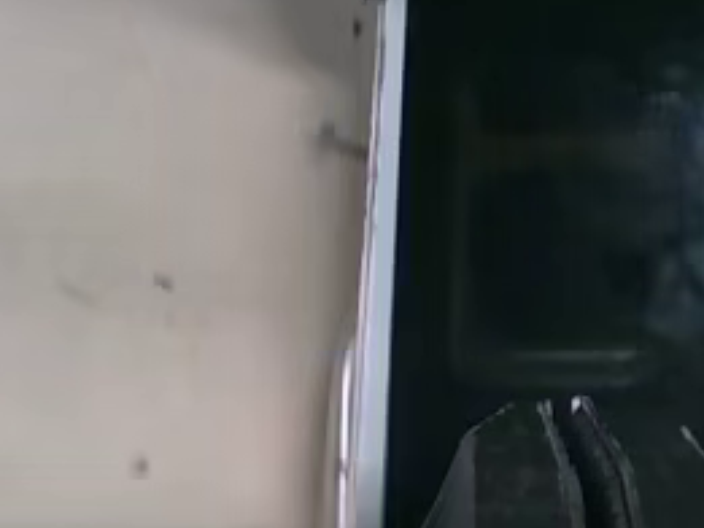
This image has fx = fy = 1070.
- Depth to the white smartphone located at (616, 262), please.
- roughly 114 millimeters
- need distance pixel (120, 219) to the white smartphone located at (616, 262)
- roughly 60 millimeters
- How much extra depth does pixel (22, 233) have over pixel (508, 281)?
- roughly 20 millimeters
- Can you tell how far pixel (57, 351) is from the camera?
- roughly 125 millimeters
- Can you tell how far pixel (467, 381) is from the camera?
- roughly 107 millimeters
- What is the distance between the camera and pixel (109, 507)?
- roughly 114 millimeters
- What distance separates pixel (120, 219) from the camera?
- roughly 134 millimeters
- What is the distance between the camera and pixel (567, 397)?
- roughly 99 millimeters
